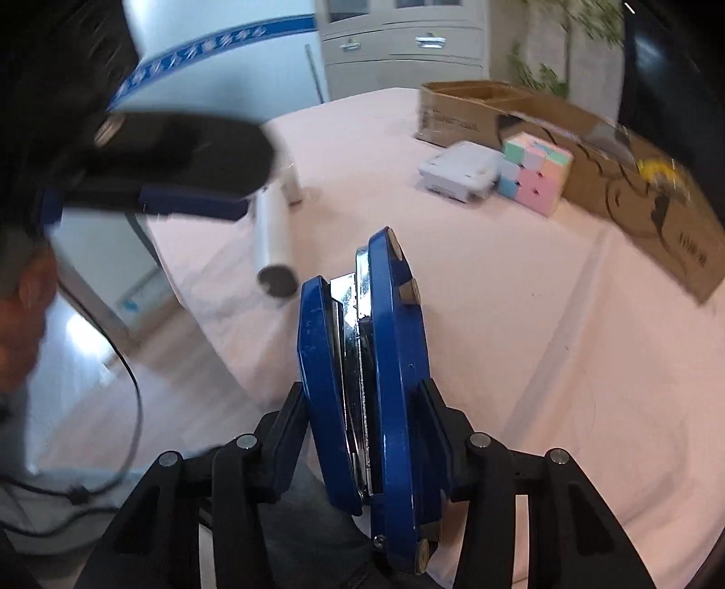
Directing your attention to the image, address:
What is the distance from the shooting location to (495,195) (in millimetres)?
244

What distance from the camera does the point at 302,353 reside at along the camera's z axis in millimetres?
111

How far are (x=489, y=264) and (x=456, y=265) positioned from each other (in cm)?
2.6

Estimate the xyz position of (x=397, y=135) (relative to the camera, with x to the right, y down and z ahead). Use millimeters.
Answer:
(56, -280, 375)

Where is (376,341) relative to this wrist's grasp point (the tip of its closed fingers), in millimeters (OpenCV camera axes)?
(5, -25, -22)

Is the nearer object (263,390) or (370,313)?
(370,313)

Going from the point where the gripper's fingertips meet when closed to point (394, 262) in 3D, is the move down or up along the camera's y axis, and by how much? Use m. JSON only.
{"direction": "up", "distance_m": 0.060}

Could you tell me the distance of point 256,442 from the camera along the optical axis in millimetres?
74

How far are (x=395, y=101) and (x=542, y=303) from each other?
2.150 feet

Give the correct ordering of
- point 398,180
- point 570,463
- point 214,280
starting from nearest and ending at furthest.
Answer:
point 570,463
point 214,280
point 398,180

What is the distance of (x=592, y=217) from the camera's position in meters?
0.212

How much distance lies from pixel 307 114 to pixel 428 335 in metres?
0.673

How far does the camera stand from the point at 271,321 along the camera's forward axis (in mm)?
190

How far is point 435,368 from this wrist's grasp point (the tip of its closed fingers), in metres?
0.048

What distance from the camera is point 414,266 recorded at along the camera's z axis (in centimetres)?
20.0

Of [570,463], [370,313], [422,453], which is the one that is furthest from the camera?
[370,313]

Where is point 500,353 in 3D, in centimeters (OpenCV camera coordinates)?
(8.3, 2.4, 15.1)

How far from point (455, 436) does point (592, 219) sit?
292mm

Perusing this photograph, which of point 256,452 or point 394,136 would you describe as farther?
point 394,136

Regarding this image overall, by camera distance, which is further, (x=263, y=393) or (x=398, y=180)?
(x=398, y=180)

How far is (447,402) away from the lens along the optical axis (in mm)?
140

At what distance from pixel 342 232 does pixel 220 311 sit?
0.404 ft

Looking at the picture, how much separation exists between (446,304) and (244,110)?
173.5cm

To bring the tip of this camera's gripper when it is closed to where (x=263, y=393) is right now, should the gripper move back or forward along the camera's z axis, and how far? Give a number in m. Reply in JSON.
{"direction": "forward", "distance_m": 0.029}

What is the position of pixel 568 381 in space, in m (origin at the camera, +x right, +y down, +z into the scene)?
(0.125, 0.042, 0.131)

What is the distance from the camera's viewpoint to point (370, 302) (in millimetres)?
117

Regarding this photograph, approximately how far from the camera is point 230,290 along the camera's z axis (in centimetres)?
21.5
